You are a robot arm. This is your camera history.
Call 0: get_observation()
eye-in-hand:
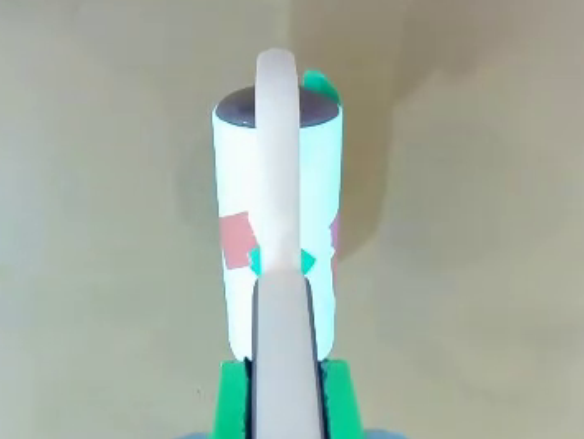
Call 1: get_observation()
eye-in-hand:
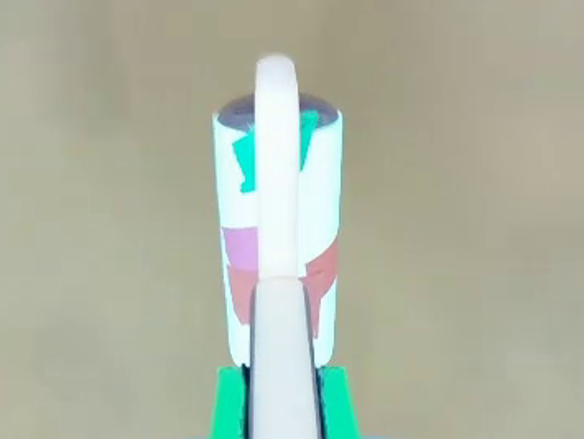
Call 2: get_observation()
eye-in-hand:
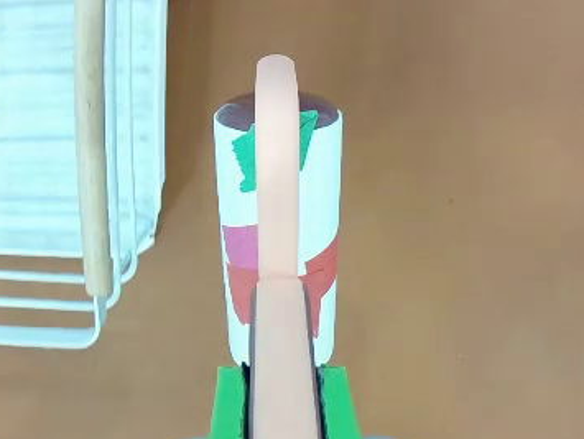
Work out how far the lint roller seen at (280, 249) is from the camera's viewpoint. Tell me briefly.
Roughly 6.6 in from the viewpoint.
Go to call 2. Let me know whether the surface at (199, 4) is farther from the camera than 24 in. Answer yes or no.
no
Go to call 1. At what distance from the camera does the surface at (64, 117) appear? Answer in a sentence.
I'd say 16.4 in.
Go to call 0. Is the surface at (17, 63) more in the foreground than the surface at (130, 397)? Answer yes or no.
yes
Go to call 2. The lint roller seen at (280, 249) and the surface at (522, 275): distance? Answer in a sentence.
It comes to 13.8 in.
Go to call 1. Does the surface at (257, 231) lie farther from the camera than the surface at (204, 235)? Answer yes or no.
no
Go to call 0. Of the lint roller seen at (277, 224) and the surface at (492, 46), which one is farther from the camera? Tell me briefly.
The surface at (492, 46), by depth.
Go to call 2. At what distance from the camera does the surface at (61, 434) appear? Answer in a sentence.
That's 18.4 in.
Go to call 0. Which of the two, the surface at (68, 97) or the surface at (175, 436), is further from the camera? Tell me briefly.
The surface at (175, 436).
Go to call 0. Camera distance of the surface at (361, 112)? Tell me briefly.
10.4 in from the camera.
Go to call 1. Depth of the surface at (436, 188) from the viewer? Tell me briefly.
Close to 17.4 in.
